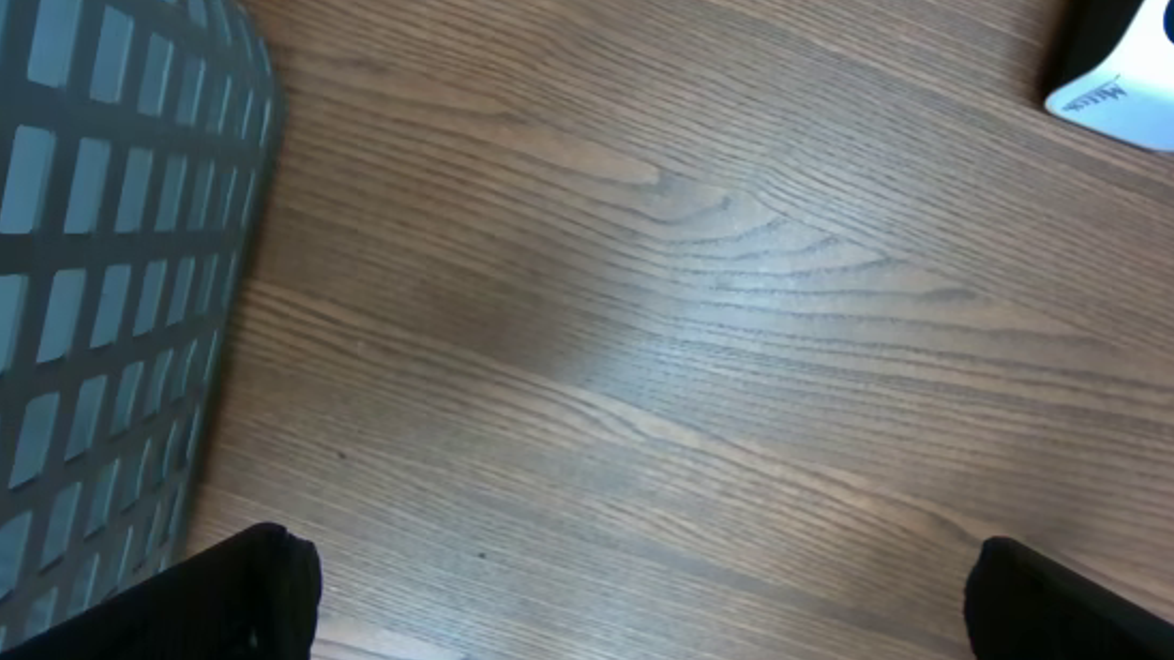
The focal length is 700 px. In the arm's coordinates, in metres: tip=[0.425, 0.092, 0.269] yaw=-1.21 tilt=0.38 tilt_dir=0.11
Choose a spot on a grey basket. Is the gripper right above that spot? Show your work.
Grey basket: at (114, 93)
Where the gripper would land: (581, 338)
Gap right in the image ≈ -0.130 m
Gap up in the image ≈ 0.085 m
Image right, in the arm's axes = (cos(yaw), sin(yaw)) = (cos(-1.21), sin(-1.21)) = (0.353, -0.936)
Image up, in the arm's axes = (-sin(yaw), cos(yaw)) = (0.936, 0.353)
Move = gap right × image right + gap up × image up = -0.130 × (0.353, -0.936) + 0.085 × (0.936, 0.353) = (0.034, 0.152) m
New position = tip + move = (0.425, 0.092) + (0.034, 0.152) = (0.459, 0.244) m
Distance to move = √(0.034² + 0.152²) = 0.156 m
Lined up (within 0.02 m)? 0.156 ≥ 0.02, so no
